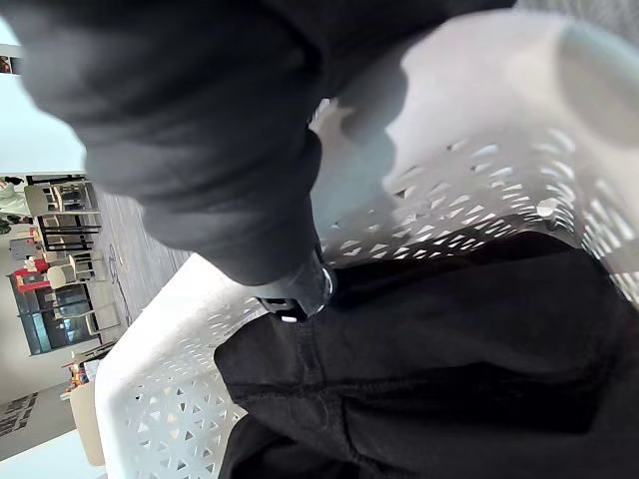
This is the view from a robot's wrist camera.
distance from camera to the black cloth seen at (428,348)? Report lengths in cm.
11.6 cm
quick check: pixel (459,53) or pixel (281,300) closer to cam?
pixel (459,53)
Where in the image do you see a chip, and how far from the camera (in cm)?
chip not found
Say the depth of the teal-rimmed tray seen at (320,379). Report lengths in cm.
not in frame
